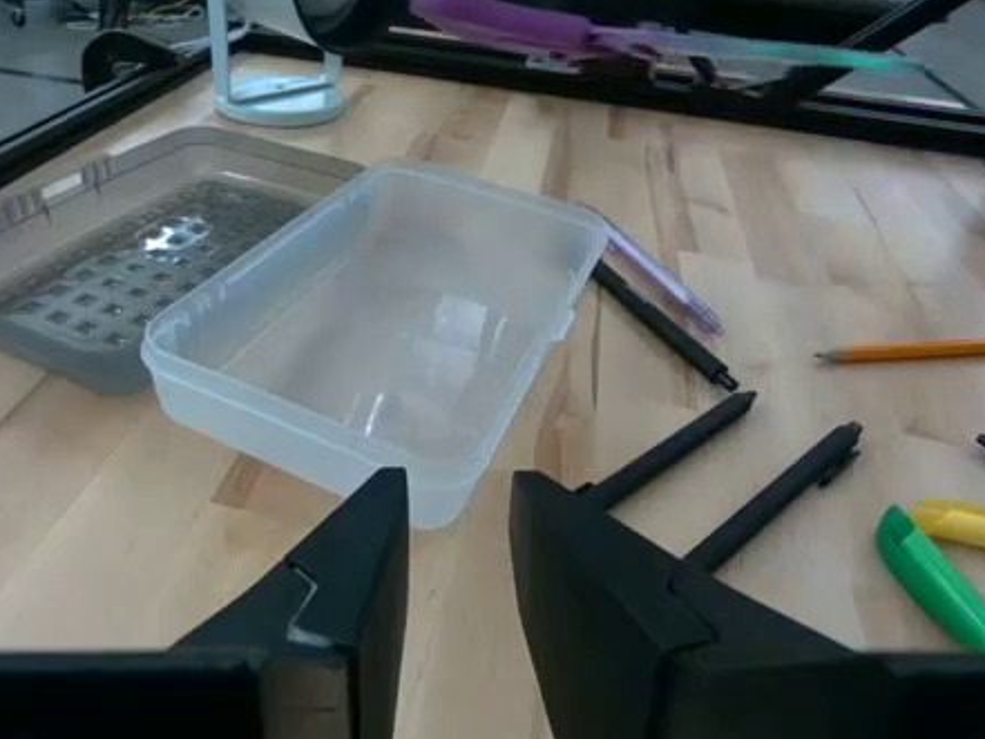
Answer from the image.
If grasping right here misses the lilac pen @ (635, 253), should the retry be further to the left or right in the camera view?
right
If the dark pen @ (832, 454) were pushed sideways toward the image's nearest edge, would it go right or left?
right
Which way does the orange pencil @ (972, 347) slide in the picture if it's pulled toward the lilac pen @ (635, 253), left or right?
left
